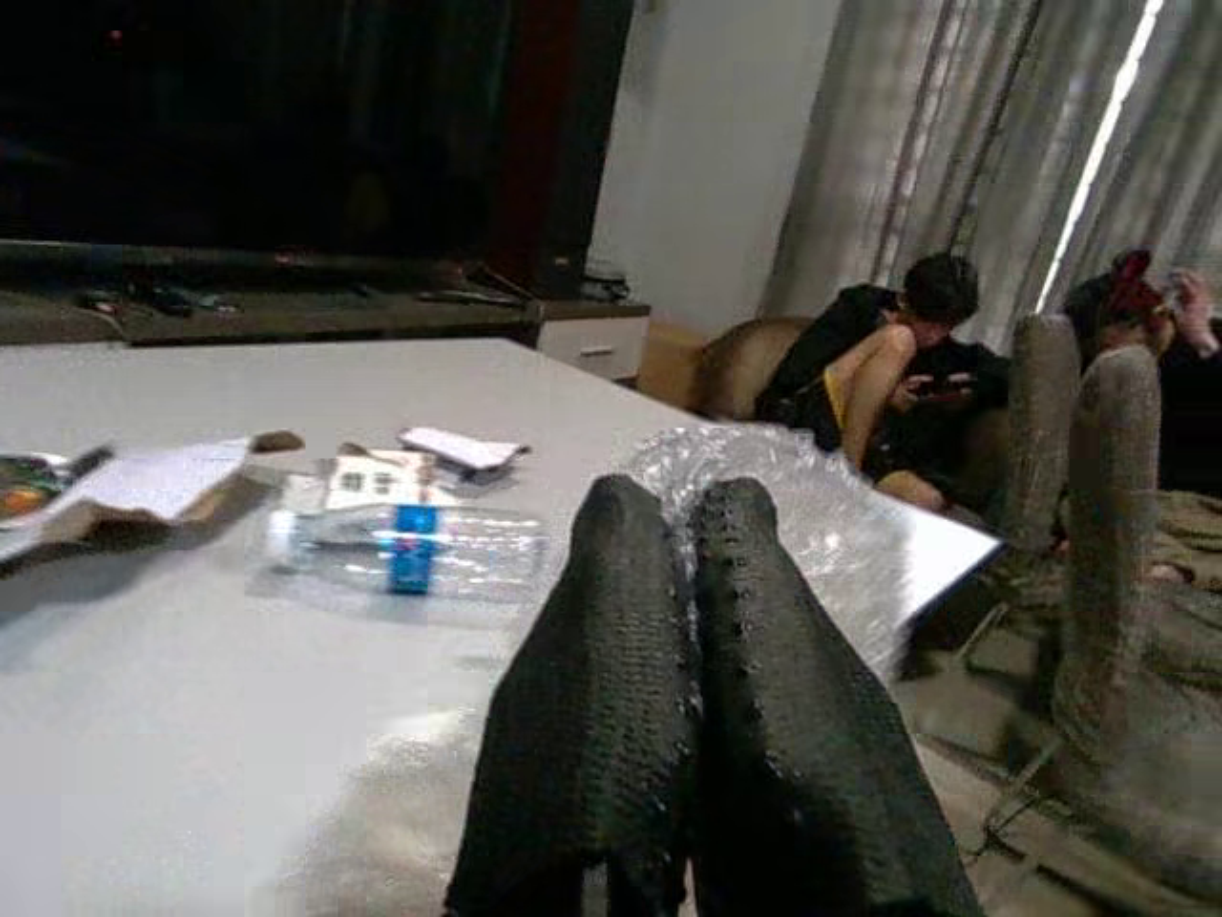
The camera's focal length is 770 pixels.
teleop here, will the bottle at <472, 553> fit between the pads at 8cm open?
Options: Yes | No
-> Yes
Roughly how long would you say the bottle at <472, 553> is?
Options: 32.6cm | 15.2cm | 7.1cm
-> 15.2cm
